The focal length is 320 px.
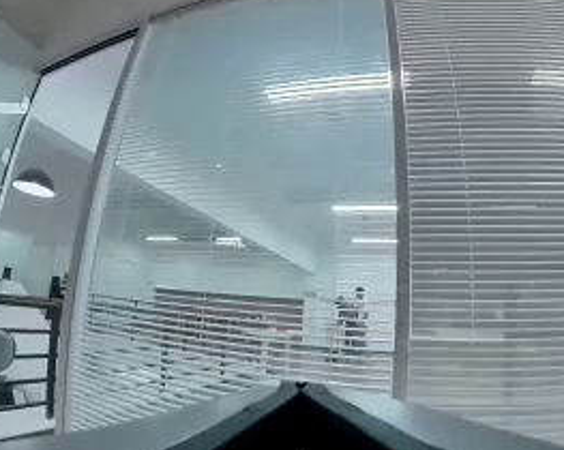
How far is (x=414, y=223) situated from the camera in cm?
64.1

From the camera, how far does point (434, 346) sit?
1.895ft

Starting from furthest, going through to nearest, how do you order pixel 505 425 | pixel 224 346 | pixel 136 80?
pixel 136 80, pixel 224 346, pixel 505 425

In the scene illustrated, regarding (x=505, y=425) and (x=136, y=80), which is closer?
(x=505, y=425)

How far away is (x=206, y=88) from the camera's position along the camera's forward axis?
0.90 meters

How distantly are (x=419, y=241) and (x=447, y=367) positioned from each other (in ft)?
0.85

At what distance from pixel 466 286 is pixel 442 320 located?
0.272 ft

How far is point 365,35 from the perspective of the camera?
0.78 m

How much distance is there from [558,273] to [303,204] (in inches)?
22.19

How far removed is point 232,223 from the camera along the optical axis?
0.78 metres

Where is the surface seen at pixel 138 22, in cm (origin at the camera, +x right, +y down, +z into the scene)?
(-54.9, -76.3, 105.4)

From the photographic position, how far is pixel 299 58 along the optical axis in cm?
82.5

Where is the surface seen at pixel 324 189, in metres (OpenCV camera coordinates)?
(0.097, -0.080, 0.725)

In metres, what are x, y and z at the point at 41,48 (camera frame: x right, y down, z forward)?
(-1.234, -0.896, 1.322)

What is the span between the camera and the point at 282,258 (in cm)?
72.5

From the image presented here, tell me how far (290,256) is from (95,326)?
627 mm

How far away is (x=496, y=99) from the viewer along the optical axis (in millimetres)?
630

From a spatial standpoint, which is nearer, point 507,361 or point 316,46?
point 507,361

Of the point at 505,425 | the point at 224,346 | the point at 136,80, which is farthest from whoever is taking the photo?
the point at 136,80

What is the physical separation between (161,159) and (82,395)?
74.8cm

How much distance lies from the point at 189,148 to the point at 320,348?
620 mm

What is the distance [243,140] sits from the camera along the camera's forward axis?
823 mm
